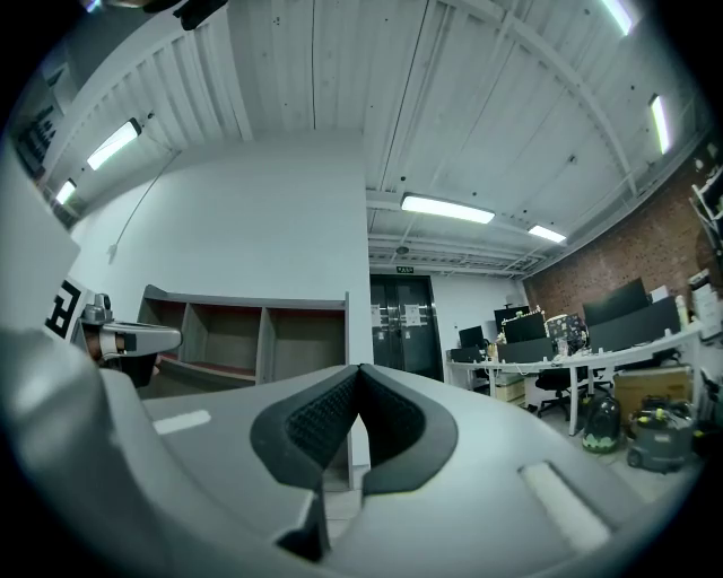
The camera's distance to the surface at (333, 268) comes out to 71cm.
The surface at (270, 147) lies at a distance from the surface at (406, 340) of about 350cm.
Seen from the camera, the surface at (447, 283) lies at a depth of 358cm.
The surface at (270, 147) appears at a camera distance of 102cm.
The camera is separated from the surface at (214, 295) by 61cm.
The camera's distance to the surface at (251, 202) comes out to 80cm.
